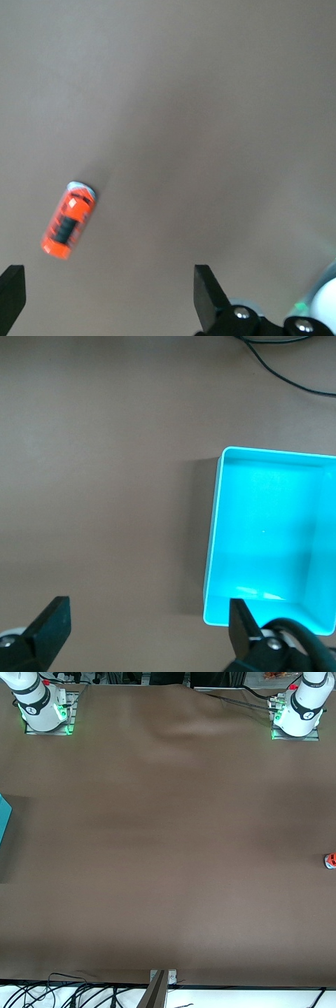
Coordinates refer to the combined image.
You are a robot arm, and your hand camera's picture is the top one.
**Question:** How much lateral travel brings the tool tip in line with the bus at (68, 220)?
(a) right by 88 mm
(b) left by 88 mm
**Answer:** (b)

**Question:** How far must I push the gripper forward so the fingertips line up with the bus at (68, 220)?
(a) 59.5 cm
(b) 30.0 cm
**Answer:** (b)

